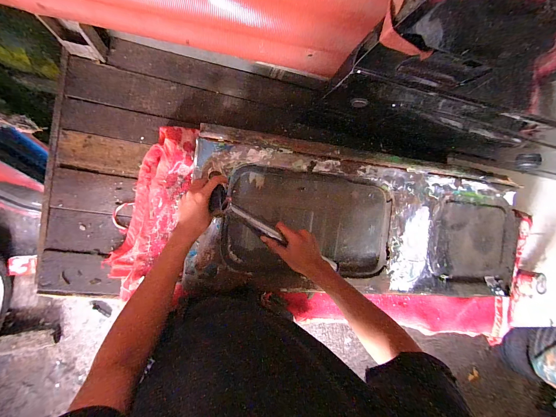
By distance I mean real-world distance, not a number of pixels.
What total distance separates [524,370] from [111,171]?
2.54 metres

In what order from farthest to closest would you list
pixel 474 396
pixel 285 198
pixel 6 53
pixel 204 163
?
pixel 474 396
pixel 6 53
pixel 285 198
pixel 204 163

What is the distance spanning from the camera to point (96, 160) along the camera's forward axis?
614mm

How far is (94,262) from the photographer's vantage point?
617 millimetres

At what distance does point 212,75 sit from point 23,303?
138.5 centimetres

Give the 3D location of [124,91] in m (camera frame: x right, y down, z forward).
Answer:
(-0.372, -0.284, 0.624)

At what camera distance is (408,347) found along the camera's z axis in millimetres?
444

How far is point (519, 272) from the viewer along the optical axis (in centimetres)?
89.7

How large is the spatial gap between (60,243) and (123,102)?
1.204ft

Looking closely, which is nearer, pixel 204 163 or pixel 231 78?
pixel 204 163

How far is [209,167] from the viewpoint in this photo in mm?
592

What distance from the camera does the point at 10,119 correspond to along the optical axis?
51.1 centimetres

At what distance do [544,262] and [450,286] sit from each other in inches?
21.13

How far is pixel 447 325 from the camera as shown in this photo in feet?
2.76

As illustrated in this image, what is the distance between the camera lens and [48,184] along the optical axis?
0.60 m

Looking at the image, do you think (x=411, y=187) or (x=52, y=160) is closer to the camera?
(x=52, y=160)

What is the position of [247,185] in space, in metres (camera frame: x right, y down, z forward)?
(-0.075, -0.056, 0.636)

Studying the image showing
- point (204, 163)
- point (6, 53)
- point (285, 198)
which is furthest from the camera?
point (6, 53)

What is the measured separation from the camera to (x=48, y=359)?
4.057ft

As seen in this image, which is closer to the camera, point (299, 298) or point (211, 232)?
point (211, 232)

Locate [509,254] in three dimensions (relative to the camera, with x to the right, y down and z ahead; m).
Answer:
(0.735, 0.147, 0.819)

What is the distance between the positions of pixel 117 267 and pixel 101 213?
13.5cm

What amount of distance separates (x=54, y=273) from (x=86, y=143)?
1.024 ft
